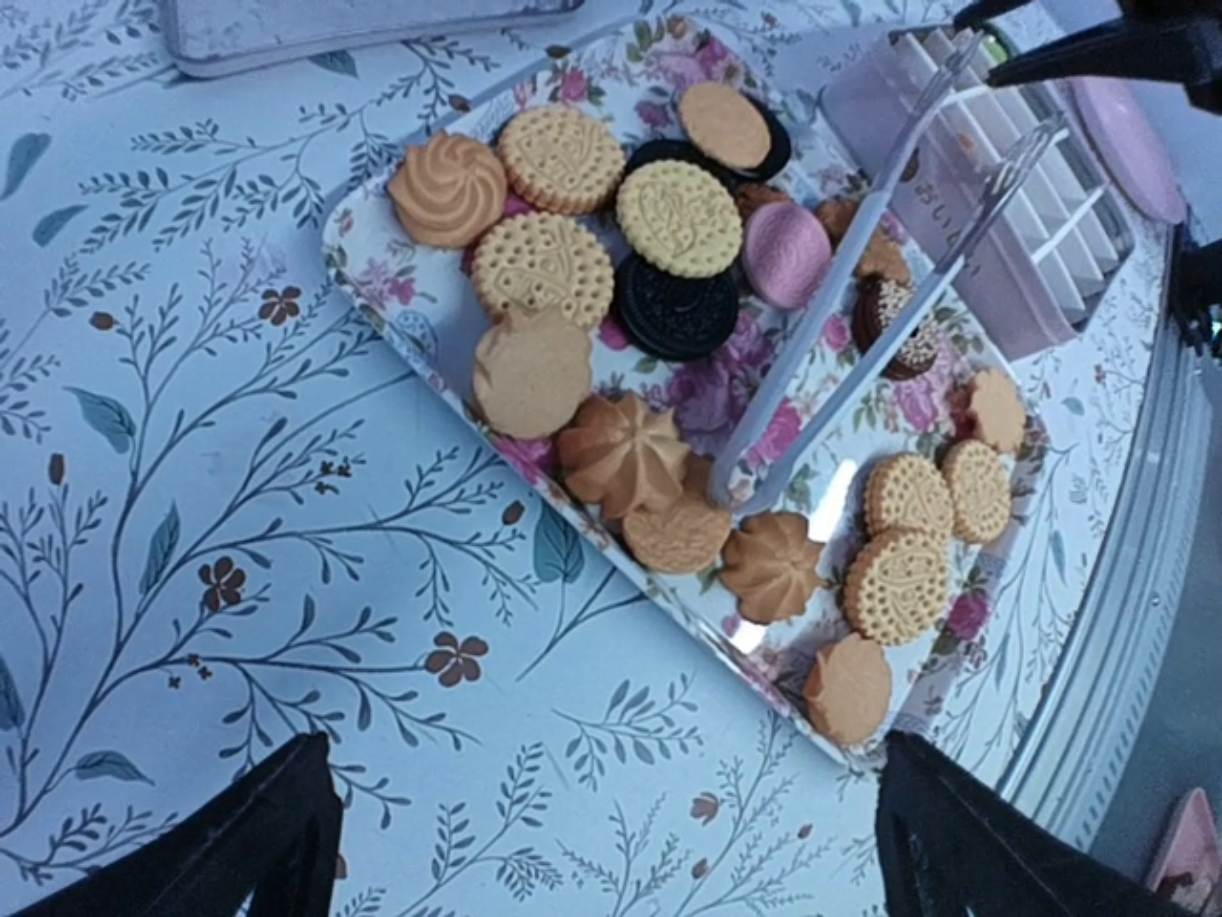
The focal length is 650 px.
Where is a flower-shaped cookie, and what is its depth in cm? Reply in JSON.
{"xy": [770, 554], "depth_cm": 21.7}
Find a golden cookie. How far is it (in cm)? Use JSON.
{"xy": [676, 214], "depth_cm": 21.8}
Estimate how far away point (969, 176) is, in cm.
25.3
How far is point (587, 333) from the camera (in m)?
0.200
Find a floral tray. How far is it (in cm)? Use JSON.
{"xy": [631, 75], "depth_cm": 25.4}
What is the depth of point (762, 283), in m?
0.240
